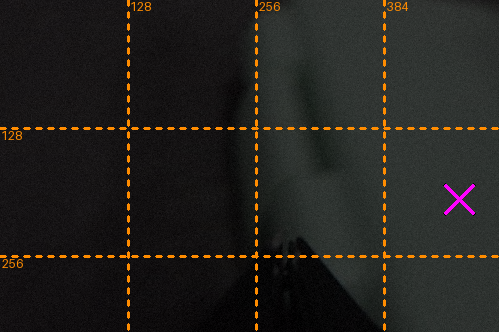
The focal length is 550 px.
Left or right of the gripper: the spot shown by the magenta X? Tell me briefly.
Looks like right.
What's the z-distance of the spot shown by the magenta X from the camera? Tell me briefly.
Looks like 218 millimeters.
